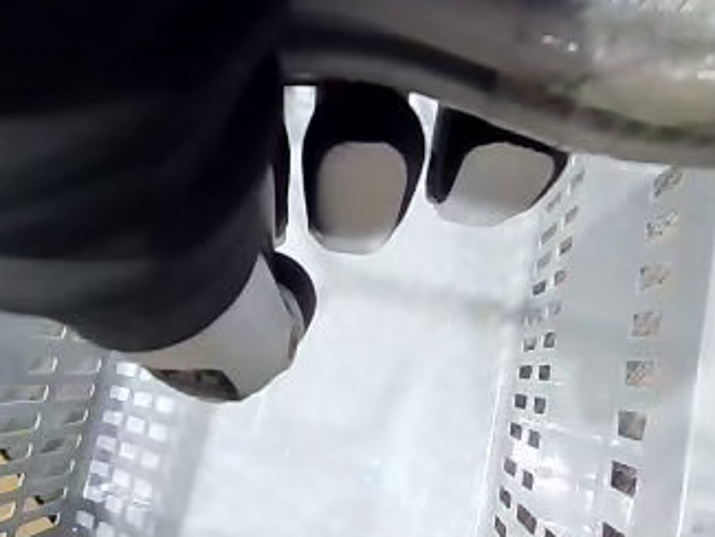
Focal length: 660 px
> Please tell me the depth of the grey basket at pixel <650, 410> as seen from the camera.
approx. 7.0 in
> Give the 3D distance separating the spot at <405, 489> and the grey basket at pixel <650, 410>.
approx. 7.7 in
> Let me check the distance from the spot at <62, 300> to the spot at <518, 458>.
approx. 10.6 in
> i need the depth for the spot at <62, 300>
approx. 2.8 in
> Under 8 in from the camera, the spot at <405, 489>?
no
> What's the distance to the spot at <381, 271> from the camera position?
approx. 14.2 in
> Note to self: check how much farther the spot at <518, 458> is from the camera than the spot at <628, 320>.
approx. 4.0 in
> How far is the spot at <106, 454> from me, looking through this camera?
approx. 13.8 in
